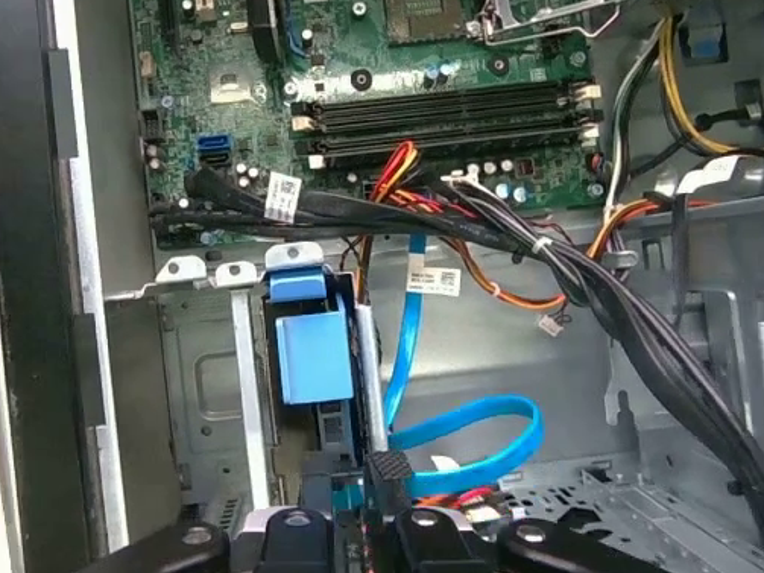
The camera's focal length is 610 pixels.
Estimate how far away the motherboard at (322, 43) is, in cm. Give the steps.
True span ≈ 24.3 cm
Edges: (135, 47), (585, 39)
Span in the image = √((585 − 135)² + (47 − 39)²) = 450 px
Depth = focal length × true span / span in the image = 610 × 24.3 / 450 = 32.9 cm
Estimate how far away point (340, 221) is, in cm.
25.4
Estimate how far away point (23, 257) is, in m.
0.165
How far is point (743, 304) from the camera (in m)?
0.229
